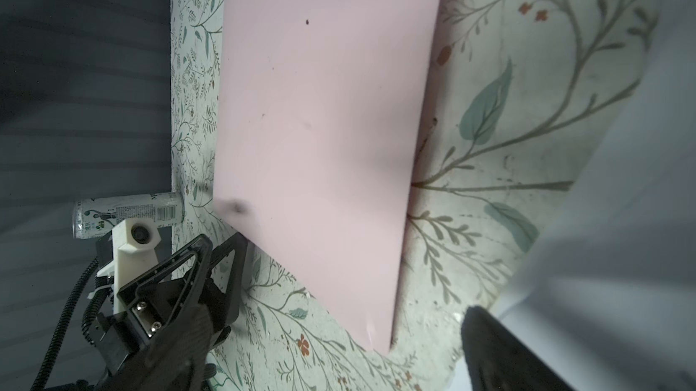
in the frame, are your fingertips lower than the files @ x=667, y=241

Yes.

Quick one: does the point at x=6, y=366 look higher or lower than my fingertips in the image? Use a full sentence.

The point at x=6, y=366 is lower in the image.

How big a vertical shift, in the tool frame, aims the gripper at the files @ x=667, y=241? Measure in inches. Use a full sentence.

Relative to where the jaws point in the wrist view, the files @ x=667, y=241 are 1.4 in up.

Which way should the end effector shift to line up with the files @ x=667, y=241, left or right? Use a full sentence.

Compared with the jaws, the files @ x=667, y=241 are off to the right.

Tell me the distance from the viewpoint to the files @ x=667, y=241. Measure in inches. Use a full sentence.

The files @ x=667, y=241 sit 3.0 in from the camera.

